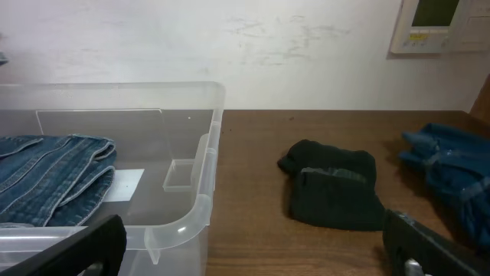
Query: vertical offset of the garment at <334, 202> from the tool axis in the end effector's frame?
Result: The TCP, moving up or down in the gripper's frame to center on the garment at <334, 202>, needs to go 130 mm down.
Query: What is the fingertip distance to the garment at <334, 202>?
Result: Straight-line range from the fingertips to the garment at <334, 202>: 245 mm.
